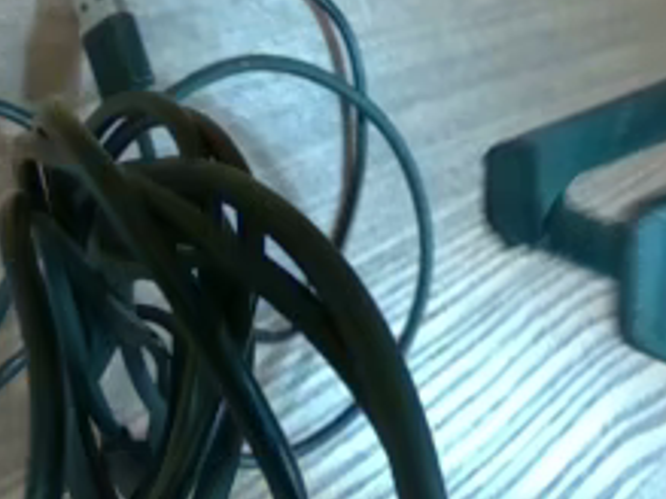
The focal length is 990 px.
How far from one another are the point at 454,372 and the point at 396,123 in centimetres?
8.5

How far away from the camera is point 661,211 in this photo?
3.78 inches

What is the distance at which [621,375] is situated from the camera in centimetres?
38.9

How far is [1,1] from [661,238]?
0.178 meters

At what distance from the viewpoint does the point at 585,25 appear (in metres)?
0.369

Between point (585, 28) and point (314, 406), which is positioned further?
point (585, 28)

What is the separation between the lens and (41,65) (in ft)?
0.768

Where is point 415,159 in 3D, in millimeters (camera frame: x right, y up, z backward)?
(27, 28, -313)

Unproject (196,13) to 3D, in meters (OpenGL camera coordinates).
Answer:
(-0.035, 0.061, -0.260)

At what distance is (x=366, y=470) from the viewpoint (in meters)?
0.303

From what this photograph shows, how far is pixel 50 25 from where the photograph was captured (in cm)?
23.5

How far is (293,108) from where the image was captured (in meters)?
0.281

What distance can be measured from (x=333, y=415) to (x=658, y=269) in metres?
0.204

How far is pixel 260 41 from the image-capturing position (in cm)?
27.3

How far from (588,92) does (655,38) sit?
0.182ft

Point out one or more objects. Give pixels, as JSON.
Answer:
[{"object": "cables", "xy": [126, 378]}]
